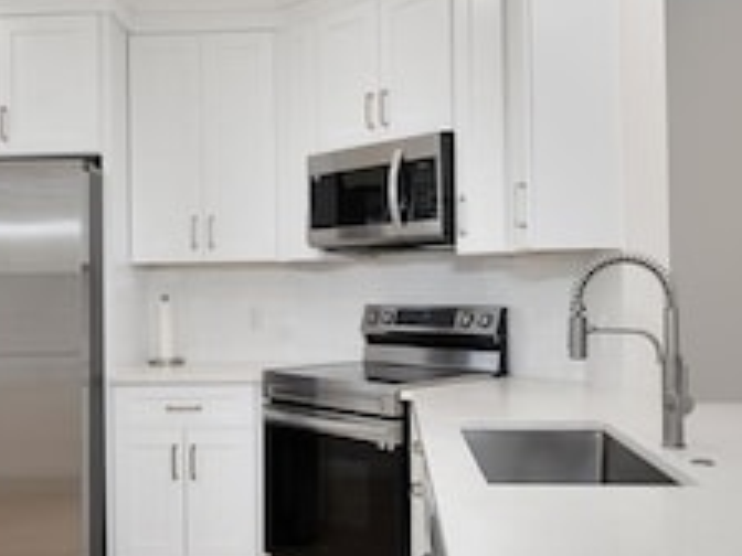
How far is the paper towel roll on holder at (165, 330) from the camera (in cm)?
383.8
